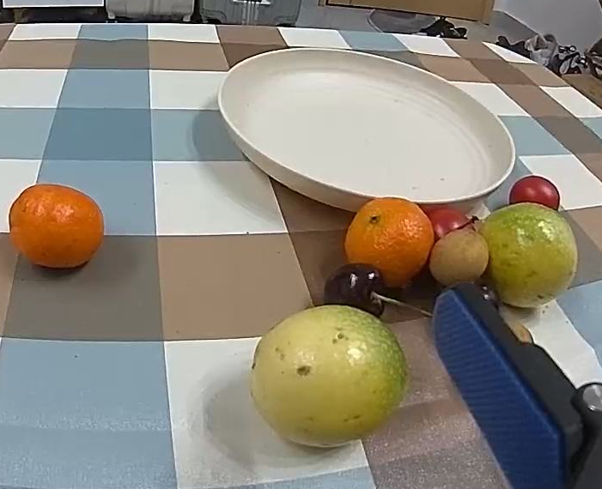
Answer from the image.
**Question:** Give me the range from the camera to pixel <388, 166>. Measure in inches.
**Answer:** 15 inches

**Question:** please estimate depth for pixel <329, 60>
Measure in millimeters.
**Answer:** 467 millimeters

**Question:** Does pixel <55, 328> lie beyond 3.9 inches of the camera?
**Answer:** yes

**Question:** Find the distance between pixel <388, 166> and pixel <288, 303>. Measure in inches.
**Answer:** 6 inches

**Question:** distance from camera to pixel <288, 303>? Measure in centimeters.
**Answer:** 28 centimeters

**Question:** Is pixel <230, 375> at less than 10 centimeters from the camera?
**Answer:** no

